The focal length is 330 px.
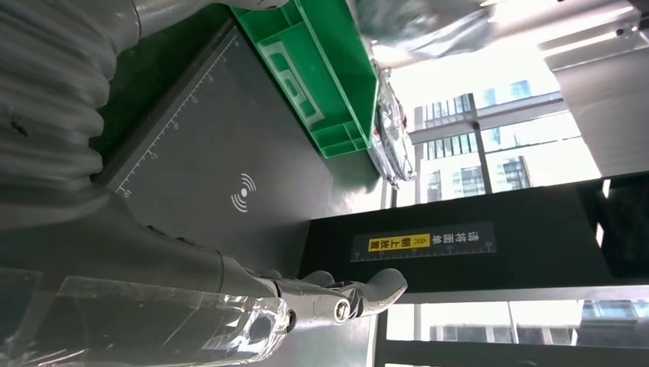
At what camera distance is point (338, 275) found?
50.4cm

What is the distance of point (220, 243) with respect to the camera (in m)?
0.402

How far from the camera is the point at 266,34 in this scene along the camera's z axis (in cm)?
57.9
